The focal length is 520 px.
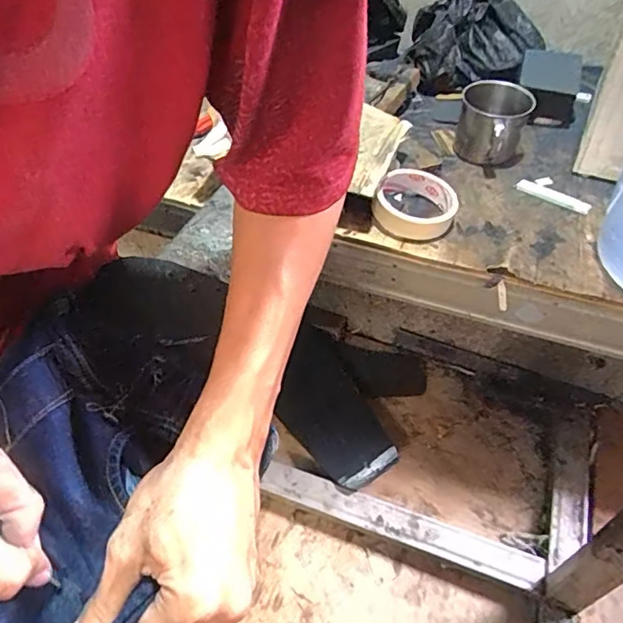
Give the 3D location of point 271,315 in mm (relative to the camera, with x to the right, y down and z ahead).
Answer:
(-25, 2, 333)

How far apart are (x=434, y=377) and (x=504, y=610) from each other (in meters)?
0.52

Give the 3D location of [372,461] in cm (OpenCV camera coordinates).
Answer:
(13.5, 33.2, 117.1)

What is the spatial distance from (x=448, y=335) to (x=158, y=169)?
112.2cm

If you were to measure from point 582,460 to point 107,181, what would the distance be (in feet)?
3.96

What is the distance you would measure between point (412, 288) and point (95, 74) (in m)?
0.42

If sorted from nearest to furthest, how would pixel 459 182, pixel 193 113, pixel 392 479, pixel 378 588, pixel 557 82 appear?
pixel 193 113 → pixel 459 182 → pixel 557 82 → pixel 378 588 → pixel 392 479

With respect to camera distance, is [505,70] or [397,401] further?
[397,401]

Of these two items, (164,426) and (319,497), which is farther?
(319,497)

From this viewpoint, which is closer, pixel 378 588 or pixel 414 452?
pixel 378 588

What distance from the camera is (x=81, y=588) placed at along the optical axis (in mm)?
307

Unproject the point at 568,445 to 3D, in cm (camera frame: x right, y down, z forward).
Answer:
(57.9, 30.2, 119.9)

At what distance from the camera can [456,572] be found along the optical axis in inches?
42.59

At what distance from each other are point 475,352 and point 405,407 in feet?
0.74

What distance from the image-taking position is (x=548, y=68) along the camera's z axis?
686 millimetres

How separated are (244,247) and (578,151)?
0.45m

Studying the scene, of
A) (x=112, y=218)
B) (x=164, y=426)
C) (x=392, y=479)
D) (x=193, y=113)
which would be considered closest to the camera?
(x=193, y=113)

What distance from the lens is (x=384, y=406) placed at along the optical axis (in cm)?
132.1

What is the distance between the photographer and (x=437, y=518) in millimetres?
1148

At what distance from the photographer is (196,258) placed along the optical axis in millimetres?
474

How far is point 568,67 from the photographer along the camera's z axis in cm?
66.4

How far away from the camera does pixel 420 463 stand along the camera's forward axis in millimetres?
1254

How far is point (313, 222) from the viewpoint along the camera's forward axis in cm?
35.0
